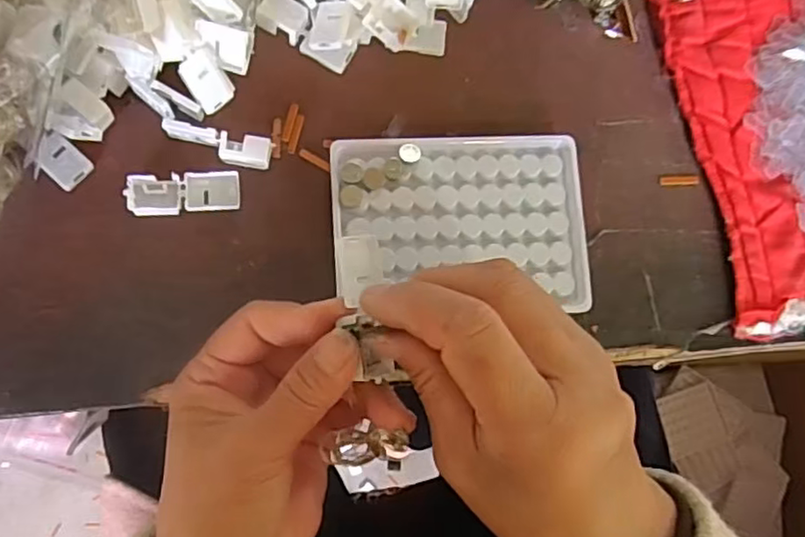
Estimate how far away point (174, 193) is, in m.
0.32
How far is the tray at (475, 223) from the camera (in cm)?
33.4
